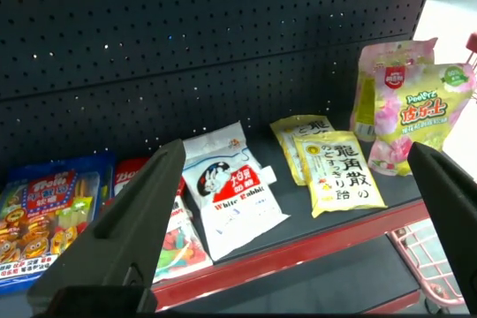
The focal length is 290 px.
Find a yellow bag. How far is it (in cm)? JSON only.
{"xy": [339, 177], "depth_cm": 52.7}
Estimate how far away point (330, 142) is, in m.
0.60
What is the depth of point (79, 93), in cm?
48.8
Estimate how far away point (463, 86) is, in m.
0.48
